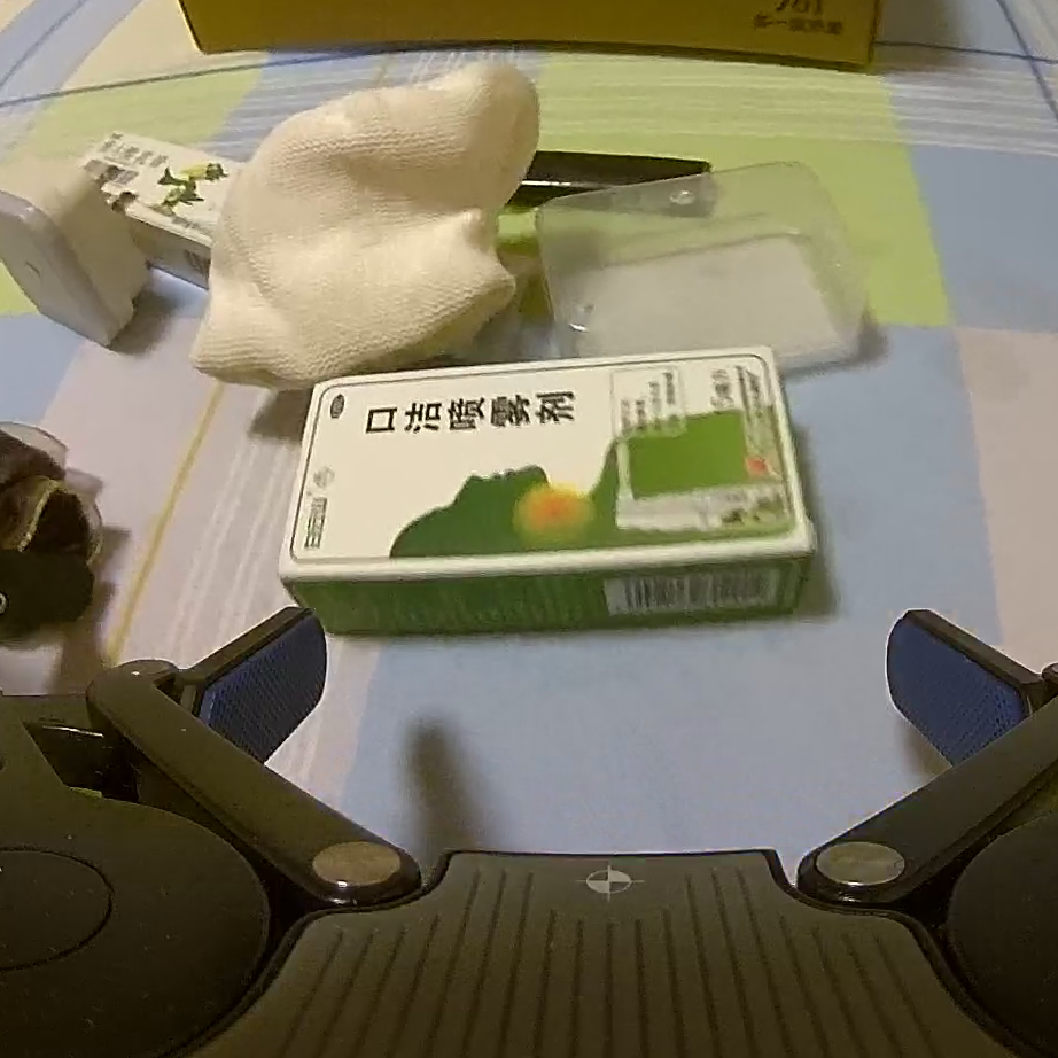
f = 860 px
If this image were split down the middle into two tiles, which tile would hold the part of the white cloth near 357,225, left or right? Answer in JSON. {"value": "left"}
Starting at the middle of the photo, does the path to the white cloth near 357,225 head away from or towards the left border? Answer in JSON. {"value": "towards"}
